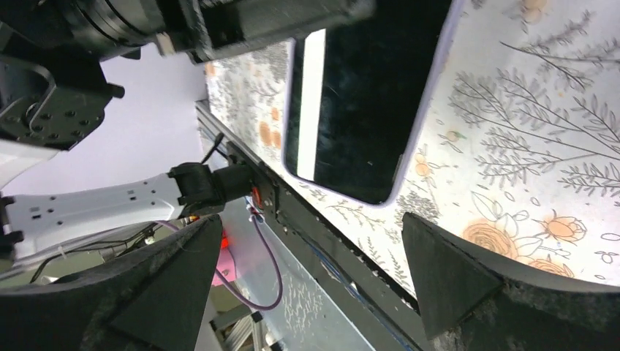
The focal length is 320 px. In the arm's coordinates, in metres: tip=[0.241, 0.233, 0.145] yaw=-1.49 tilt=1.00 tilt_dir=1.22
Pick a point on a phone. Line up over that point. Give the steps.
Phone: at (360, 65)
Spot straight below the gripper: (384, 186)
Error right in the image ≈ -0.018 m
Error up in the image ≈ 0.062 m
Image right, in the arm's axes = (cos(yaw), sin(yaw)) = (cos(-1.49), sin(-1.49)) = (0.081, -0.997)
Image up, in the arm's axes = (-sin(yaw), cos(yaw)) = (0.997, 0.081)
Move = error right · image right + error up · image up = -0.018 · (0.081, -0.997) + 0.062 · (0.997, 0.081) = (0.060, 0.023) m
Target = tip + move = (0.241, 0.233) + (0.060, 0.023) = (0.301, 0.256) m
Length of the move = √(0.060² + 0.023²) = 0.064 m
Lined up already (within 0.02 m)? 0.064 ≥ 0.02, so no
